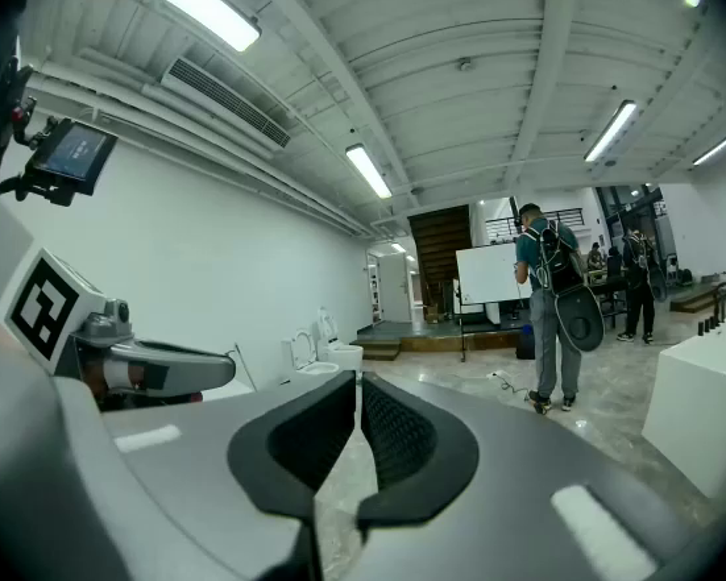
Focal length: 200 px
Of the pair the point at (340, 245) and the point at (276, 207), the one farther out is the point at (340, 245).
The image puts the point at (363, 203) at a depth of 3.49 m.
Comparing the point at (510, 177) with the point at (490, 152), the nearer to the camera is the point at (490, 152).
A straight line from the point at (276, 207) to the point at (340, 245) would be 1.66 m long.
From the lens, the point at (202, 162) is about 1.43 m away.
A string stretched from the point at (490, 152) to the point at (363, 203) would measure 2.28 m.
